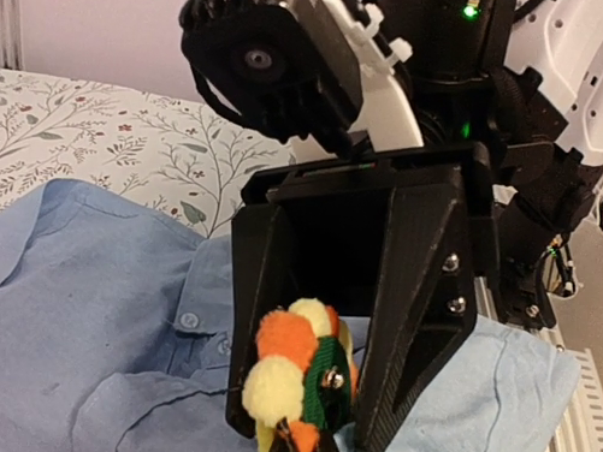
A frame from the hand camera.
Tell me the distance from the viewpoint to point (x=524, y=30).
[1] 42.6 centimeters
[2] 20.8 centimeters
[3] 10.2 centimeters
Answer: [2] 20.8 centimeters
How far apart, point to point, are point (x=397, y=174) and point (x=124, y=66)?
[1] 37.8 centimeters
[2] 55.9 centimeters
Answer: [2] 55.9 centimeters
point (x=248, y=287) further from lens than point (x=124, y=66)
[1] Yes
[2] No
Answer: [2] No
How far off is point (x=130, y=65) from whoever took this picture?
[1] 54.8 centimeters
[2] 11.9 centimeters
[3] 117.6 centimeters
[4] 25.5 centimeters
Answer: [1] 54.8 centimeters
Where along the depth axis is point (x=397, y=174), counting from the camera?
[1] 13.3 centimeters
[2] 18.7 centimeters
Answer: [1] 13.3 centimeters
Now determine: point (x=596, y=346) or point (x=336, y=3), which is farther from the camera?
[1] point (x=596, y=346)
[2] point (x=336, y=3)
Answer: [1] point (x=596, y=346)
